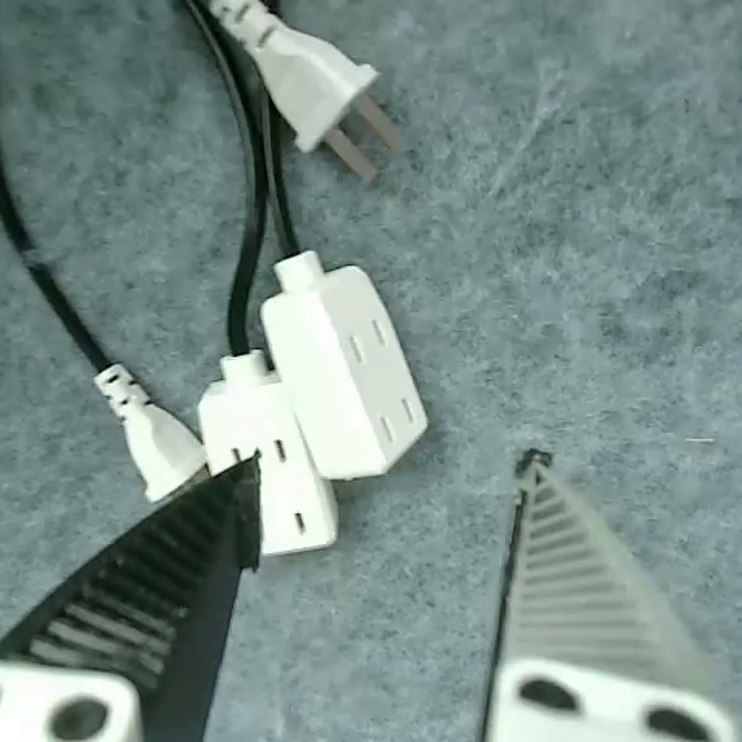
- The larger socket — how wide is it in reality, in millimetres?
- It measures about 30 millimeters.
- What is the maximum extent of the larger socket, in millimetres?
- Estimated 57 millimeters.
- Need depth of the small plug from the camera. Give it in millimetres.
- Around 192 millimeters.
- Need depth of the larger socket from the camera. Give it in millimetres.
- Estimated at 164 millimeters.
